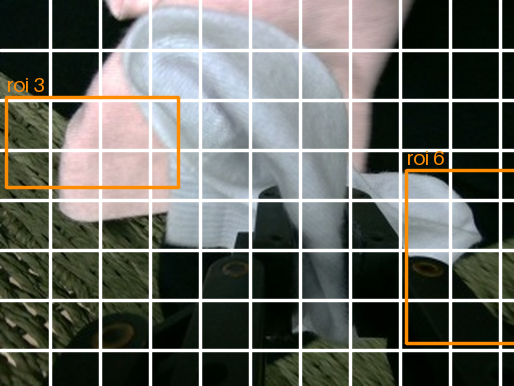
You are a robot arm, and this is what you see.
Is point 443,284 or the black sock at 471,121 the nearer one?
point 443,284
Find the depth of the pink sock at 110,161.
123 mm
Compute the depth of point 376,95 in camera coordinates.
125 mm
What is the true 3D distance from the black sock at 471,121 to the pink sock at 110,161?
132 mm
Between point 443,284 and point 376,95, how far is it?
81 mm
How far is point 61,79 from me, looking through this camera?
140 mm
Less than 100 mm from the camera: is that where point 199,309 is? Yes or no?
yes
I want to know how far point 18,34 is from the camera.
136 mm
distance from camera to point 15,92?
155 mm
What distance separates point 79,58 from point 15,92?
41 mm
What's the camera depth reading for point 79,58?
136 mm
